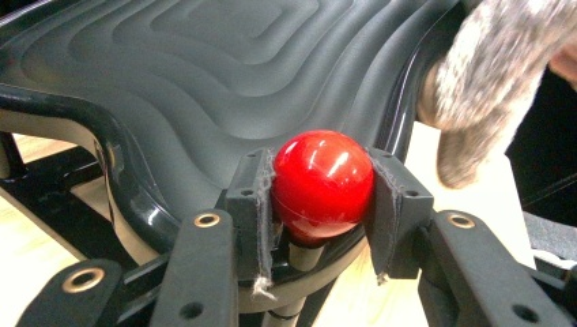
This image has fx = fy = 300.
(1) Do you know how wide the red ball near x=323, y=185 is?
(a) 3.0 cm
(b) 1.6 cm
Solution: (a) 3.0 cm
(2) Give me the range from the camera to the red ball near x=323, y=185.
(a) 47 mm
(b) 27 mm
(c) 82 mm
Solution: (c) 82 mm
